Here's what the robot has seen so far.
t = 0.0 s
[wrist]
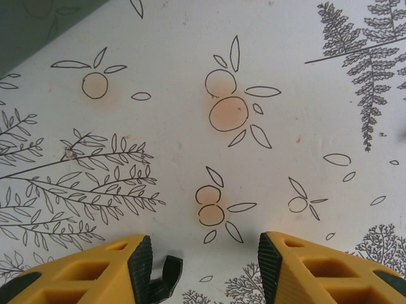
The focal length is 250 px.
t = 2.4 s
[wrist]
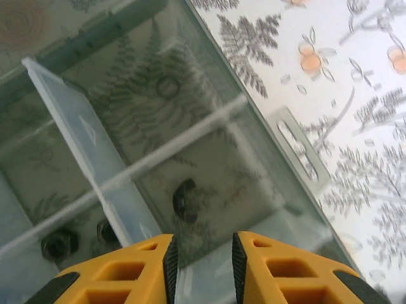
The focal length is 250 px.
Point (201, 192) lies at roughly 0.158 meters from the camera.
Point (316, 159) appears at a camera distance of 0.156 meters.
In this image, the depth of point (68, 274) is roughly 0.063 meters.
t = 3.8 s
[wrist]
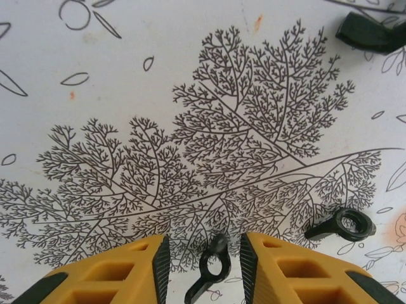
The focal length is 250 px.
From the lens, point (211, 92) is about 0.069 meters away.
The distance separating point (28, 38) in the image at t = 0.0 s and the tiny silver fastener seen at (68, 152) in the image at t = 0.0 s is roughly 0.036 meters.
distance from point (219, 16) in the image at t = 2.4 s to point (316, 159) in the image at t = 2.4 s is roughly 0.111 meters
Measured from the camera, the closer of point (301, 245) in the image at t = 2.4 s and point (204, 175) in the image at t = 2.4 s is point (301, 245) in the image at t = 2.4 s.
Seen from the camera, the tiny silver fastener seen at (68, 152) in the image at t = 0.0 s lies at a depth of 0.084 meters.
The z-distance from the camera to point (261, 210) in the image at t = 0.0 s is 0.091 meters.
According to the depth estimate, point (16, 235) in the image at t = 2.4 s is 0.156 meters from the camera.
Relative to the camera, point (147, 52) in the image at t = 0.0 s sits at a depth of 0.075 meters.
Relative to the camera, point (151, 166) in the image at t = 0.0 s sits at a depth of 0.086 meters.
